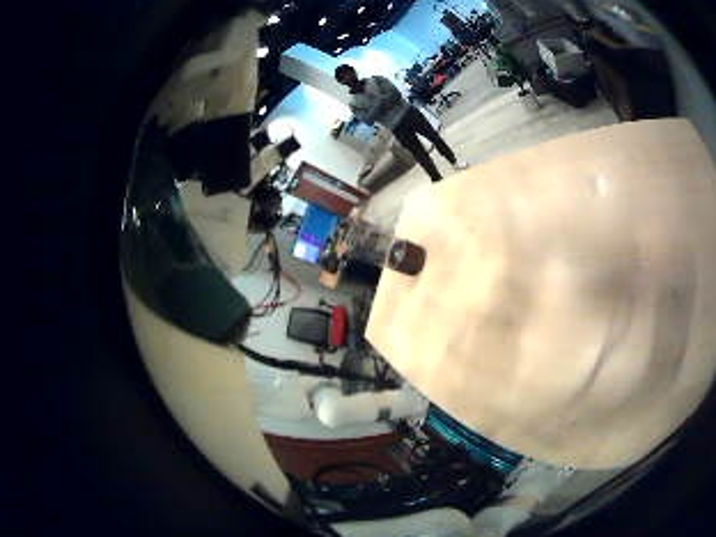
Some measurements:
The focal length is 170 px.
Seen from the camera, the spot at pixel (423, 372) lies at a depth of 44cm.
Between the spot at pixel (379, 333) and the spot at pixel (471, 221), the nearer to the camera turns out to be the spot at pixel (471, 221).
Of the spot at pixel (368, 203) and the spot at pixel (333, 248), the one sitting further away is the spot at pixel (368, 203).
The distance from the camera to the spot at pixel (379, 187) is 365cm.
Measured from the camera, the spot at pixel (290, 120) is 347cm away.
